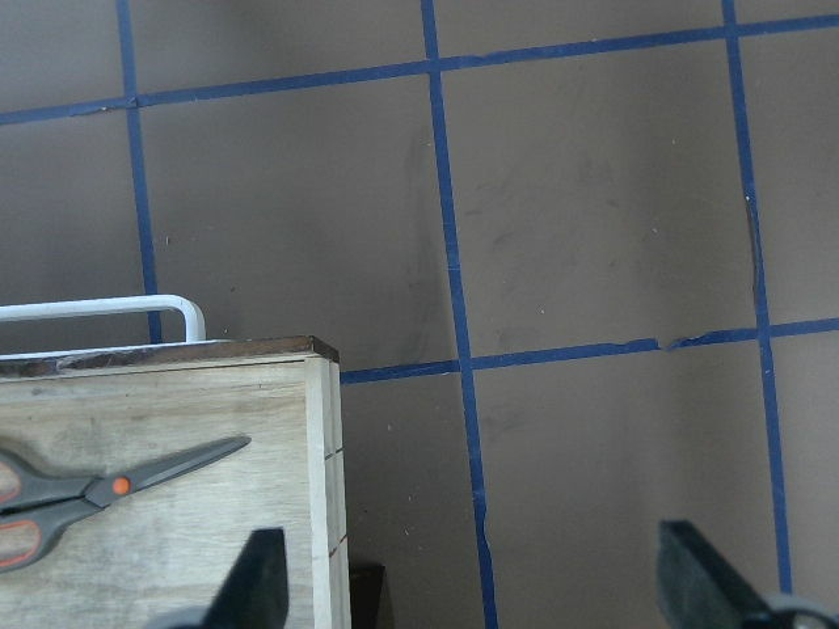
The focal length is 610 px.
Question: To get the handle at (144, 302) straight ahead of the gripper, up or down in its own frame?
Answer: Up.

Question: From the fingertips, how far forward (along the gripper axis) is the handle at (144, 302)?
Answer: Around 20.5 centimeters.

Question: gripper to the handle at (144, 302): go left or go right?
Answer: Left.

